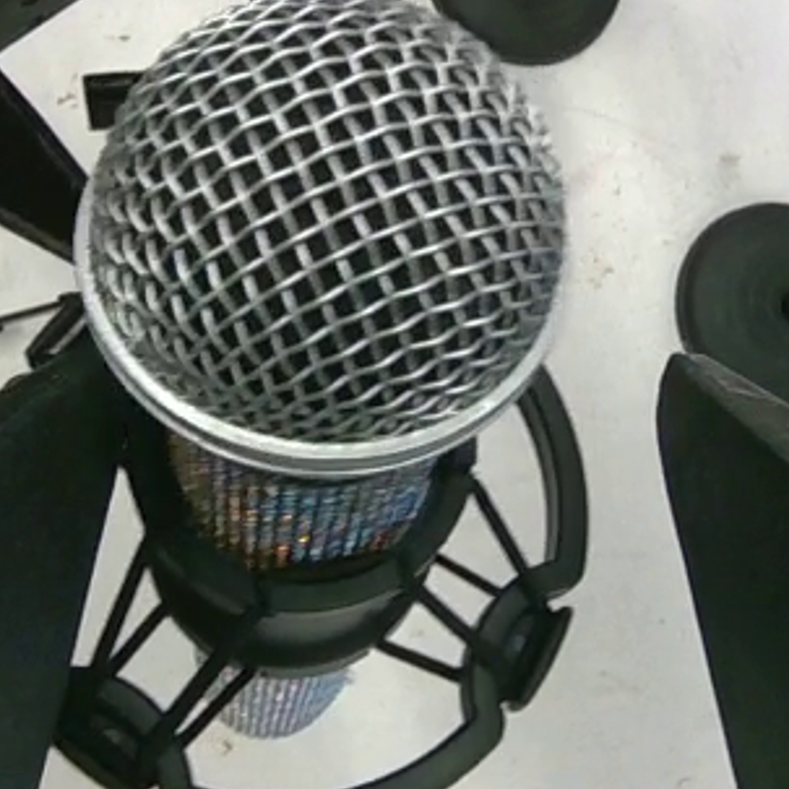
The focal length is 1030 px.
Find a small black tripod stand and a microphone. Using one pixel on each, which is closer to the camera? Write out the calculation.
Small black tripod stand: at (785, 295), depth ≈ 53.7 cm
Microphone: at (321, 230), depth ≈ 10.1 cm
Compare the depths: 10.1 < 53.7
Answer: microphone
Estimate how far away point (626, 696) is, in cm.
50.6
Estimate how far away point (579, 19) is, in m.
0.55
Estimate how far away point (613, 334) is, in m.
0.54
